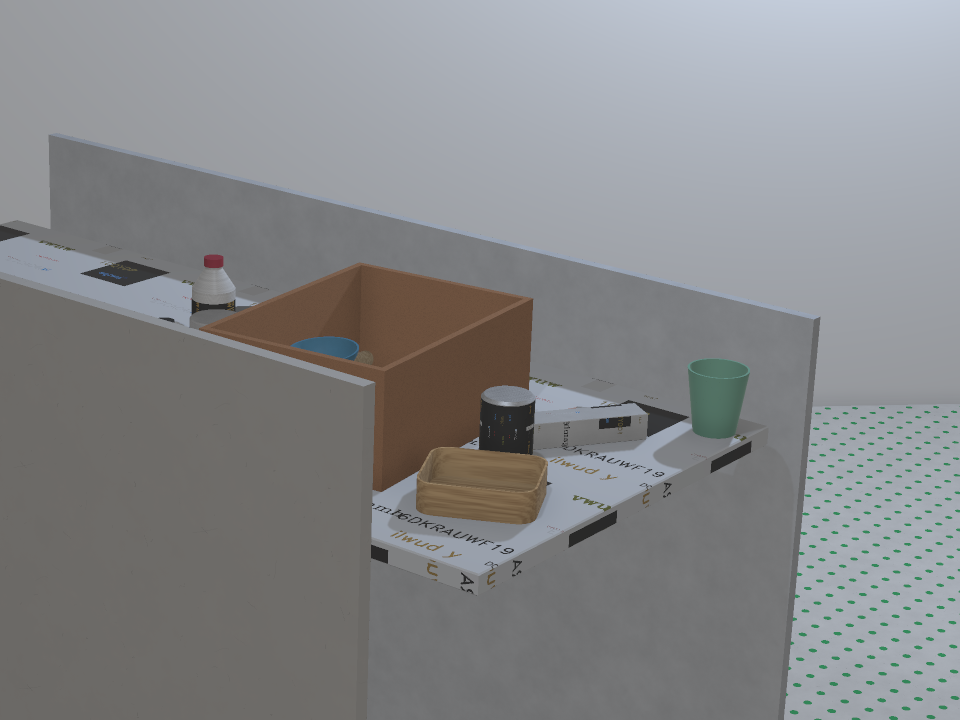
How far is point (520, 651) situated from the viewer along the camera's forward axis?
3852mm

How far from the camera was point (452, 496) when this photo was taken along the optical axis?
116.20 inches

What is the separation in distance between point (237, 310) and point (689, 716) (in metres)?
0.974

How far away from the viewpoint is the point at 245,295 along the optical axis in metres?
3.837

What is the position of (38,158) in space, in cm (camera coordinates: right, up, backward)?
(-104.0, 47.5, -538.7)

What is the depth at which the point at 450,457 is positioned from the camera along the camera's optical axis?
3.082 metres

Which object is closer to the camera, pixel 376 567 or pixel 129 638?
pixel 129 638

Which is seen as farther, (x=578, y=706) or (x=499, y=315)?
(x=578, y=706)

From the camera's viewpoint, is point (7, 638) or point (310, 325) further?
point (310, 325)

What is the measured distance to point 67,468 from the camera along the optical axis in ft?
9.309

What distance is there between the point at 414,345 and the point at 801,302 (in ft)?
8.393

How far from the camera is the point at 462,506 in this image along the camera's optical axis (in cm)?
295.3

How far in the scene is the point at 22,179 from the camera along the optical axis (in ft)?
17.708

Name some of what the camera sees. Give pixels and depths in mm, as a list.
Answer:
- can [507,420]: 3067 mm
- box [589,426]: 3222 mm

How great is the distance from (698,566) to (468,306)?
1.923 feet

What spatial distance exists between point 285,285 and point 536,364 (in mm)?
616

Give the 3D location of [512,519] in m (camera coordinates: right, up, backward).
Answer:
(0.042, -0.206, -2.947)

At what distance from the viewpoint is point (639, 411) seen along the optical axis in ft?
10.685
